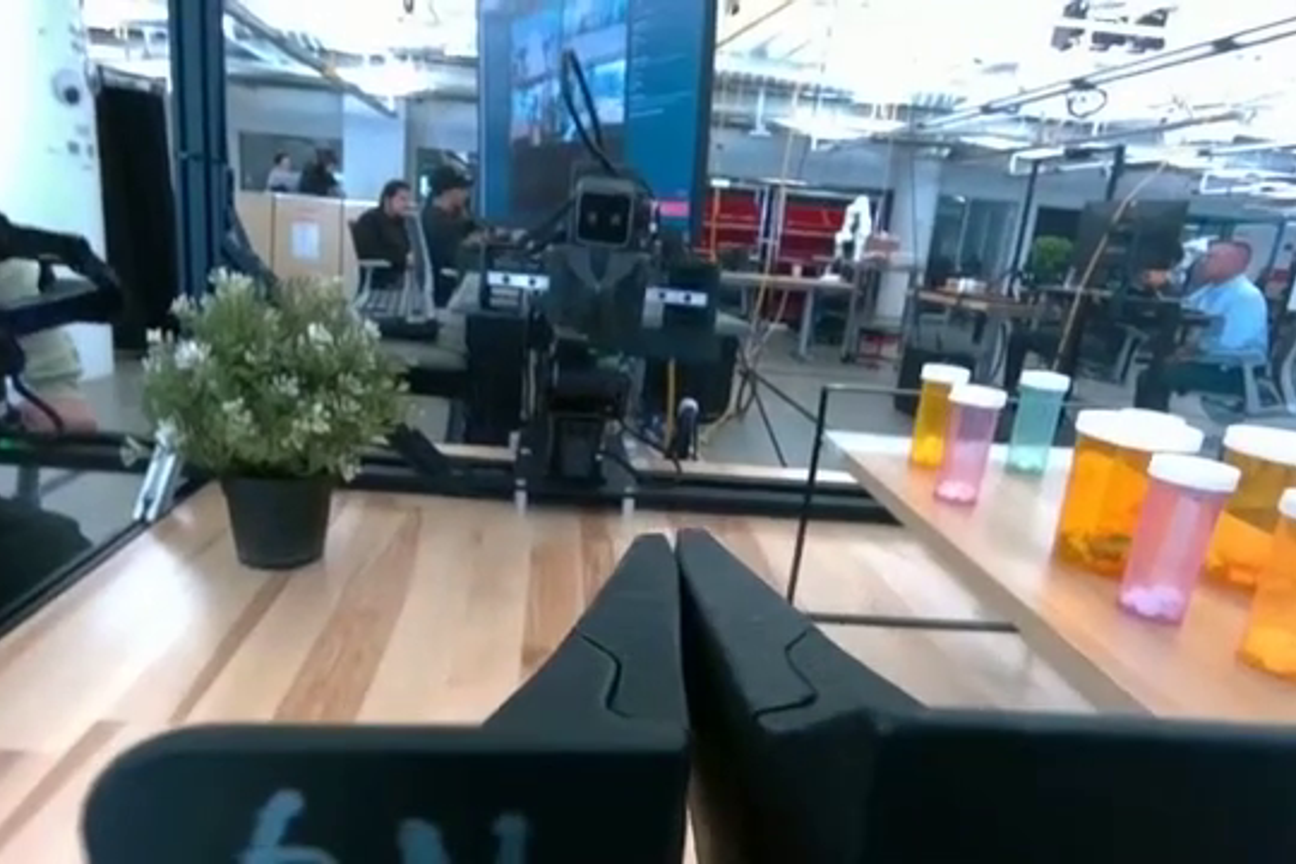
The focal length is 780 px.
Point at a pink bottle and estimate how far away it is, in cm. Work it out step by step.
Location: (1191, 483)
Edge pixels: (1157, 620), (1197, 460)
Size in the image = √((1197 - 1157)² + (620 - 460)²) = 165 px
Real size ≈ 6.3 cm
Depth = focal length · real size / size in the image = 780 · 6.3 / 165 = 29.8 cm
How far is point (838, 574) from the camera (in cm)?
67.9
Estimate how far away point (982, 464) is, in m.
0.447
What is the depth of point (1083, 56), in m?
4.793
